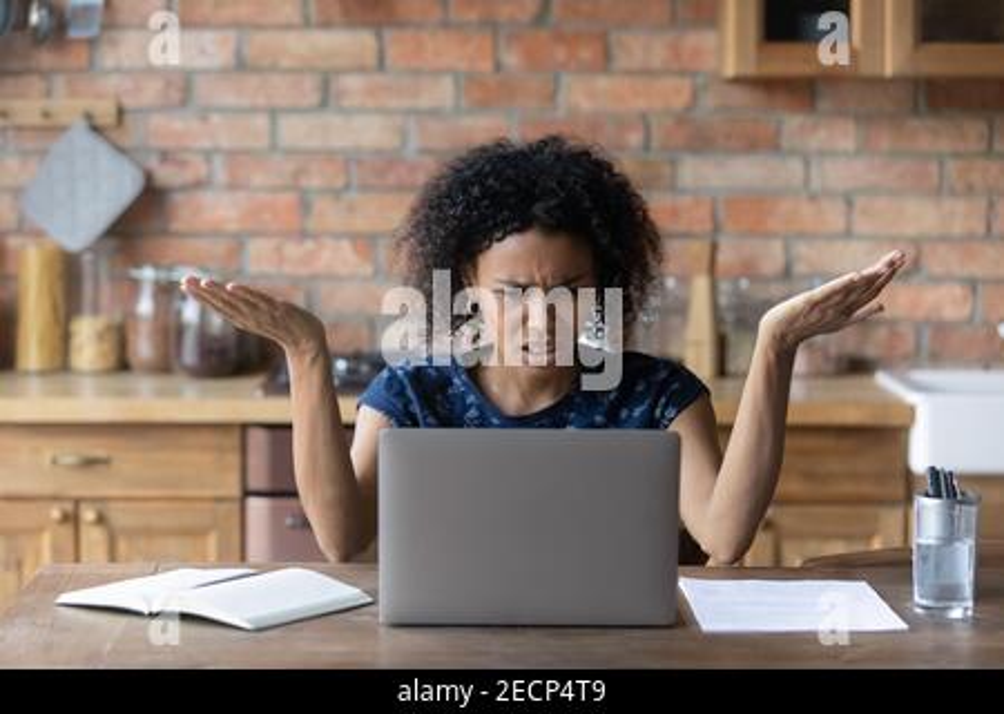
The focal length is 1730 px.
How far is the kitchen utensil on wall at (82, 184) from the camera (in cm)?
369.1
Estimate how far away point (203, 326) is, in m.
3.53
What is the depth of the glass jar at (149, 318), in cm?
365.7
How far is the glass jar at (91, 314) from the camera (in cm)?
372.9
